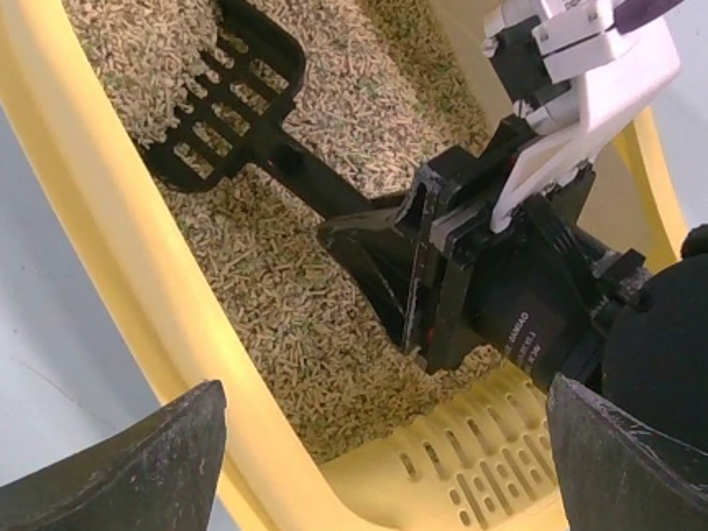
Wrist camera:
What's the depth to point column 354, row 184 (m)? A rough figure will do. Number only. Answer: 0.36
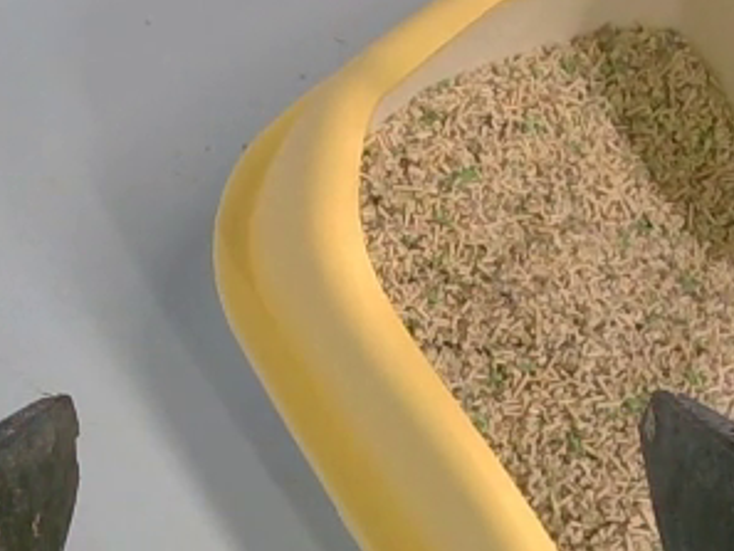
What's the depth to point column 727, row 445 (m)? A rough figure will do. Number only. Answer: 0.12
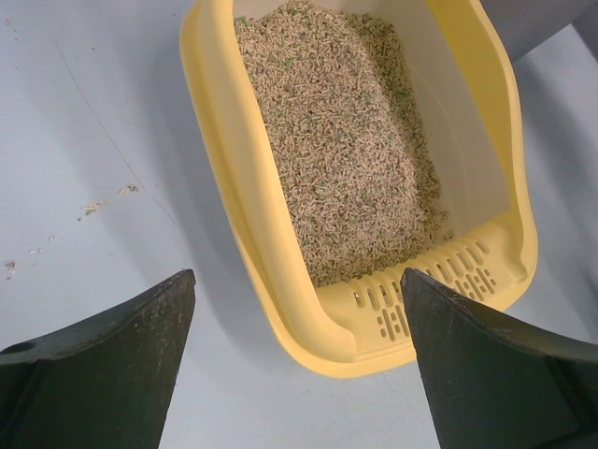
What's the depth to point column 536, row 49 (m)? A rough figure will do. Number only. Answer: 0.52
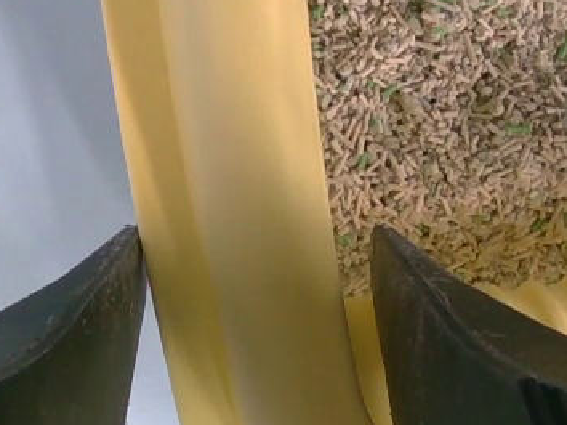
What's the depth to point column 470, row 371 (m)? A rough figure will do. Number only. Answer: 0.08
